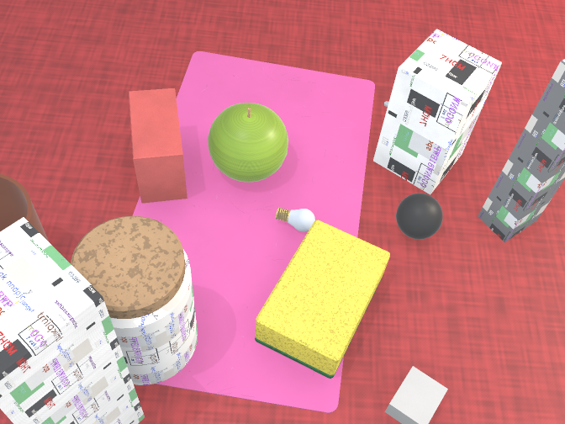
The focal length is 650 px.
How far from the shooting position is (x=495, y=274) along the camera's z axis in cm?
58.6

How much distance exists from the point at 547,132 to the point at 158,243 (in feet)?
1.021

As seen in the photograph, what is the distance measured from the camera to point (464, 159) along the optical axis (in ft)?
2.181

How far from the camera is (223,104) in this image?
686 mm

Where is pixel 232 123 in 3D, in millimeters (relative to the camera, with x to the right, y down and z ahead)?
(-45, -79, 581)

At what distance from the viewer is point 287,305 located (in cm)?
50.9

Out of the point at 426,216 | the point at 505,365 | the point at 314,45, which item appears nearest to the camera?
the point at 505,365

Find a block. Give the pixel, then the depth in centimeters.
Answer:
(157,145), 56.3 centimeters

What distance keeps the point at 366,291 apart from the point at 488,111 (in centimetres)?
30.4

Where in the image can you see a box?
[35,333]

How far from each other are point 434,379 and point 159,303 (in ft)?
0.798

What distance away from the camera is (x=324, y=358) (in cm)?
49.3

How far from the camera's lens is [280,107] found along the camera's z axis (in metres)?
0.689

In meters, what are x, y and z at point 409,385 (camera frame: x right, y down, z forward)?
(0.099, 0.136, 0.500)

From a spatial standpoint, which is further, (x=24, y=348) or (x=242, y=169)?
(x=242, y=169)

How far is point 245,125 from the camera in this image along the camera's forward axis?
578mm

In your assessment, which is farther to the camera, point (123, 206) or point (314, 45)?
point (314, 45)

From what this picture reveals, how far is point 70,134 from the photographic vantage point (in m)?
0.651

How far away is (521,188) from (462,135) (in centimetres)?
7.8
